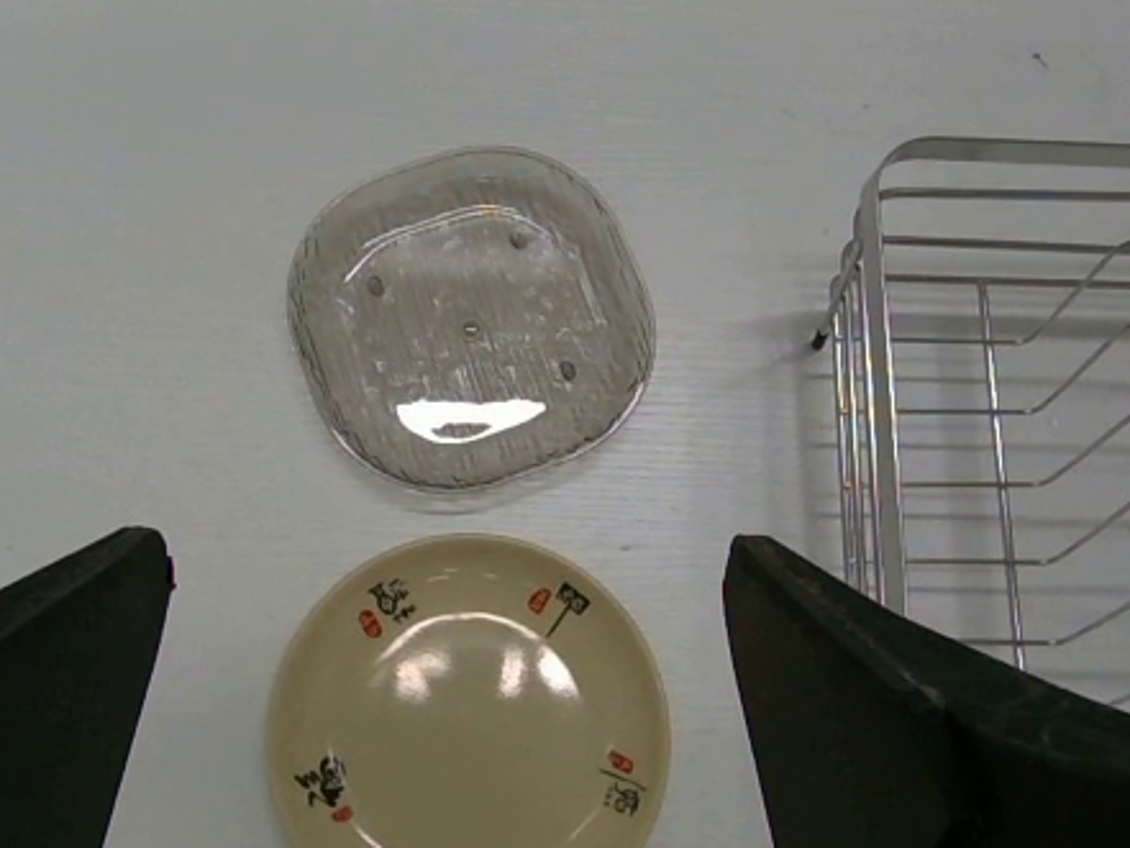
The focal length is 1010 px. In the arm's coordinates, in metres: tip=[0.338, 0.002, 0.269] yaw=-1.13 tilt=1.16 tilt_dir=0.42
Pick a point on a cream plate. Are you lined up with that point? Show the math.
Cream plate: at (470, 728)
Spot straight below the gripper: (437, 663)
Offset right in the image ≈ 0.013 m
Offset up in the image ≈ -0.025 m
Image right, in the arm's axes = (cos(yaw), sin(yaw)) = (cos(-1.13), sin(-1.13)) = (0.427, -0.904)
Image up, in the arm's axes = (-sin(yaw), cos(yaw)) = (0.904, 0.427)
Move = offset right × image right + offset up × image up = 0.013 × (0.427, -0.904) + (-0.025) × (0.904, 0.427) = (-0.017, -0.022) m
Goal = tip + move = (0.338, 0.002) + (-0.017, -0.022) = (0.321, -0.020) m
Length of the move = √((-0.017)² + (-0.022)²) = 0.028 m
Lined up (within 0.02 m)? 0.028 ≥ 0.02, so no
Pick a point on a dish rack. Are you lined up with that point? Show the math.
Dish rack: at (1067, 329)
Spot straight below the gripper: (437, 663)
Offset right in the image ≈ 0.273 m
Offset up in the image ≈ 0.143 m
Image right, in the arm's axes = (cos(yaw), sin(yaw)) = (cos(-1.13), sin(-1.13)) = (0.427, -0.904)
Image up, in the arm's axes = (-sin(yaw), cos(yaw)) = (0.904, 0.427)
Move = offset right × image right + offset up × image up = 0.273 × (0.427, -0.904) + 0.143 × (0.904, 0.427) = (0.246, -0.186) m
Goal = tip + move = (0.338, 0.002) + (0.246, -0.186) = (0.584, -0.184) m
Length of the move = √(0.246² + (-0.186)²) = 0.308 m
Lined up (within 0.02 m)? 0.308 ≥ 0.02, so no
